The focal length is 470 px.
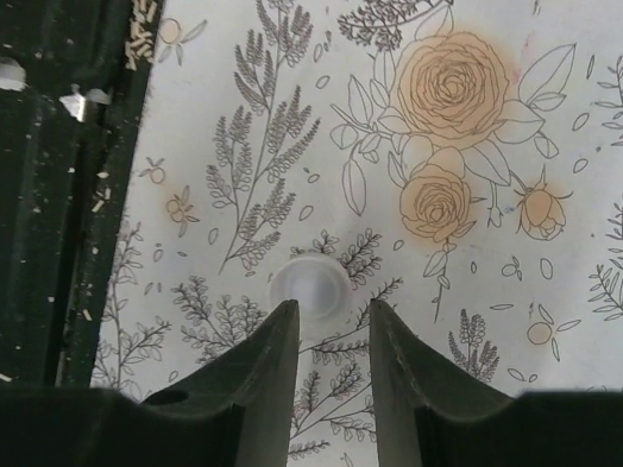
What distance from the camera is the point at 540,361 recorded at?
0.576 ft

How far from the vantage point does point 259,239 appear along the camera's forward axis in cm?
18.0

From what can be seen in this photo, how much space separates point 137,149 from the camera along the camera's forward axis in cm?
18.0

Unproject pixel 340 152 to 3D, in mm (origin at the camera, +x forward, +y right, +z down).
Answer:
(173, 11, -30)

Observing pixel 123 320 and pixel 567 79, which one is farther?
pixel 123 320

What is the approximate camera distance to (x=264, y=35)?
0.170 meters

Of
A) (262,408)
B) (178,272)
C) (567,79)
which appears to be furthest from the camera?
(178,272)

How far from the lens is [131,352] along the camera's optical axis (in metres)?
0.192

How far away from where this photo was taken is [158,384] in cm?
19.3

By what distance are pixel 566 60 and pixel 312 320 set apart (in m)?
0.131

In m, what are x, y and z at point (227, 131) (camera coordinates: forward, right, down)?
(0.176, -0.031, -0.038)

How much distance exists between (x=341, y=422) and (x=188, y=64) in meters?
0.150

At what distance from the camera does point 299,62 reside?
0.170 meters

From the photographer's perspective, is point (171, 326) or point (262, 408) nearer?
point (262, 408)

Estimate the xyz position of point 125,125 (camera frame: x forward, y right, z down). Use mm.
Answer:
(186, -72, -42)

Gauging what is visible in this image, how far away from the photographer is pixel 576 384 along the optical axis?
17.5cm

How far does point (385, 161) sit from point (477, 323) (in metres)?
0.072

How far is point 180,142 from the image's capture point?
0.178m

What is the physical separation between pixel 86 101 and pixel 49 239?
0.057 m

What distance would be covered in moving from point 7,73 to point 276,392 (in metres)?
0.169

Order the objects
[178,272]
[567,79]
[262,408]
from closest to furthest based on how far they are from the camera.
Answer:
[262,408], [567,79], [178,272]

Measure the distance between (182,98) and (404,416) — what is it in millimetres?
146

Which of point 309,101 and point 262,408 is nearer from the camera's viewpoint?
point 262,408
